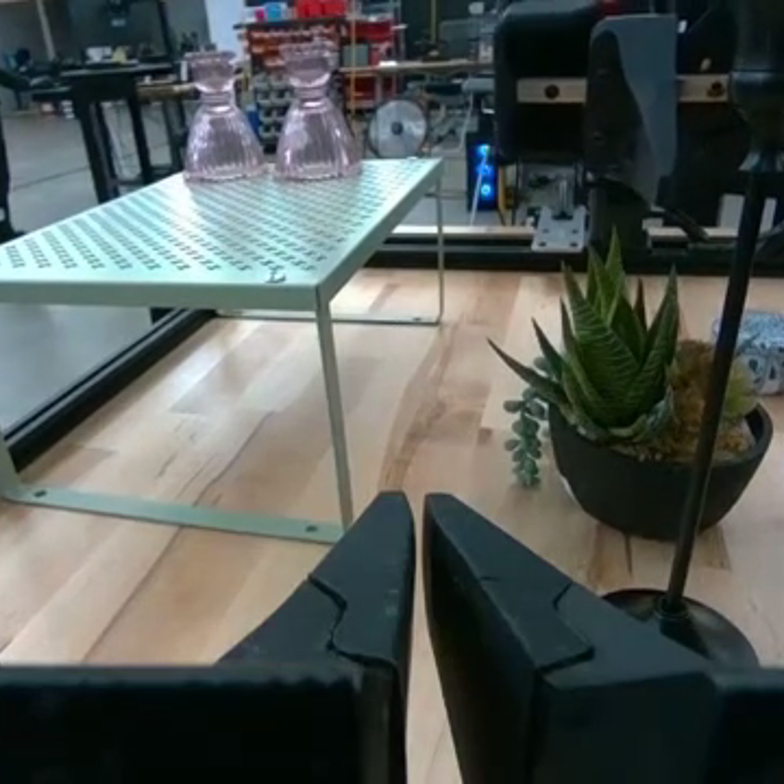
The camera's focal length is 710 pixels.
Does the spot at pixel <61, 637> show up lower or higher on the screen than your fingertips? In the image, the spot at pixel <61, 637> appears lower than the fingertips.
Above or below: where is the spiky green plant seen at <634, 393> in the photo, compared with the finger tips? In the photo, the spiky green plant seen at <634, 393> is above the finger tips.
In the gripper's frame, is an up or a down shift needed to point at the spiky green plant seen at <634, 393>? Go down.
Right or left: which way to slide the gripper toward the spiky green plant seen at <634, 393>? Right, that's it.
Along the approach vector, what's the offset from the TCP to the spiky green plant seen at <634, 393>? The spiky green plant seen at <634, 393>: 0.213 meters.
